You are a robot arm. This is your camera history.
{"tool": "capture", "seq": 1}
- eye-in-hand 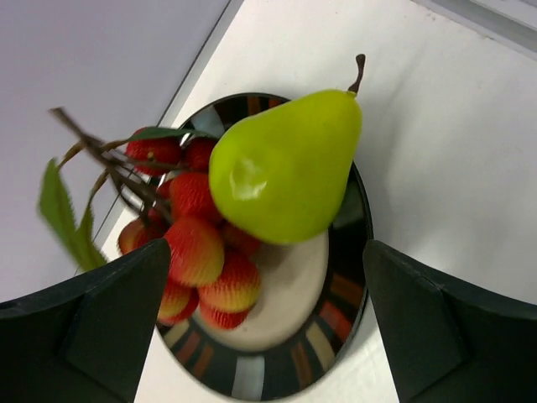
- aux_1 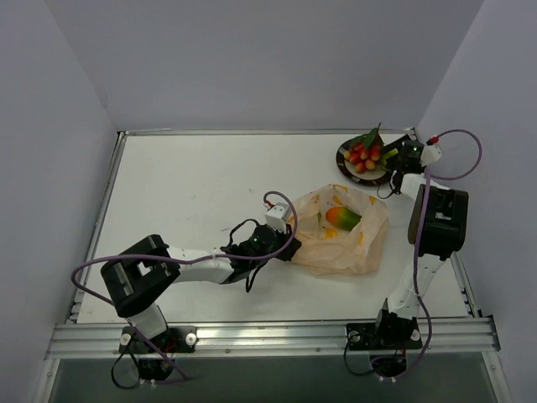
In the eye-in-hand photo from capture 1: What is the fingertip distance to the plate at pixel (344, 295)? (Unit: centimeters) 7.4 centimeters
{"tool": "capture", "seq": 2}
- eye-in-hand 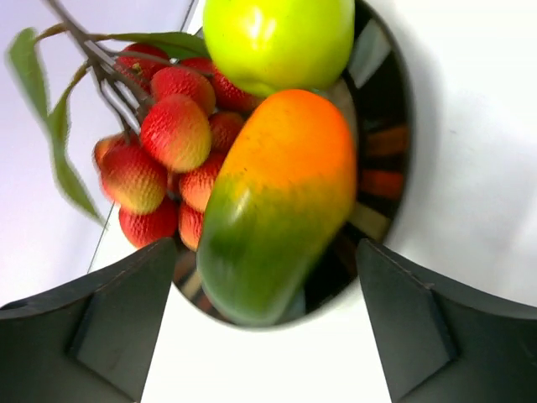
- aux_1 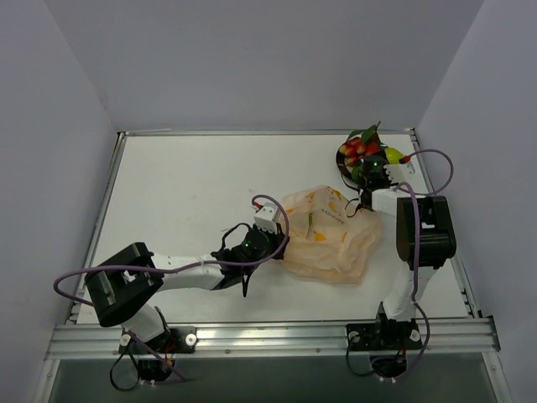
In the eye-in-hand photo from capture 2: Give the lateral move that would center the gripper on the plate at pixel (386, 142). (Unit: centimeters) right by 5.8 centimeters
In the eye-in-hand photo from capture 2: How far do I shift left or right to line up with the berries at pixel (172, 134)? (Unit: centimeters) left by 4.8 centimeters
